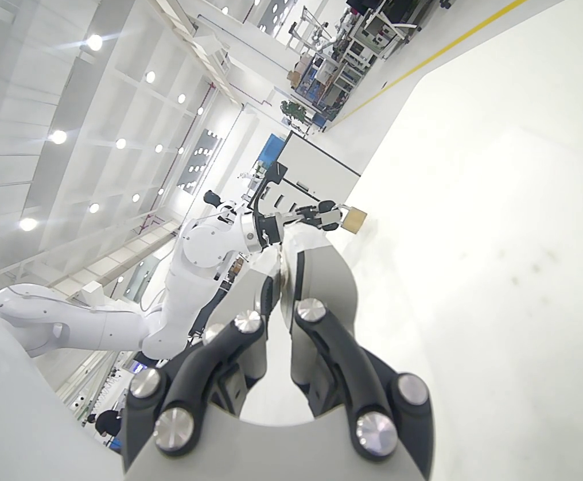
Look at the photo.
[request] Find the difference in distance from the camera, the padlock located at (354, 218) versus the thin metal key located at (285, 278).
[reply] 0.40 m.
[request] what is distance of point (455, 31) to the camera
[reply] 2.63 m.
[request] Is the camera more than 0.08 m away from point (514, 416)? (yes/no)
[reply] Yes.
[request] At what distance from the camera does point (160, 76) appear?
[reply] 4.54 m.
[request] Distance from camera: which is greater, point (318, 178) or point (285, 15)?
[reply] Point (285, 15).
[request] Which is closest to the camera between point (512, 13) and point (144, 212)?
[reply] Point (512, 13).
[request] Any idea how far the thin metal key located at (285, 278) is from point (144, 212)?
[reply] 6.80 m.
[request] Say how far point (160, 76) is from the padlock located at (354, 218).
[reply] 5.43 m.
